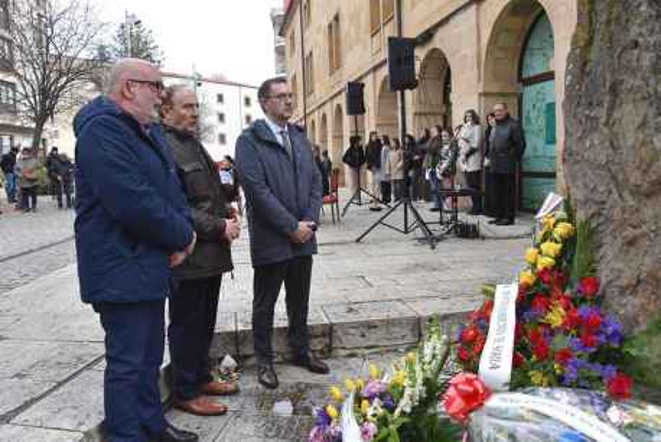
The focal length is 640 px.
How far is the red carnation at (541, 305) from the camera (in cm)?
288.2
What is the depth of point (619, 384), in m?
2.354
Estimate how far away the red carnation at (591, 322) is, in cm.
261.5
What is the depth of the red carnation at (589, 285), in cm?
280.3
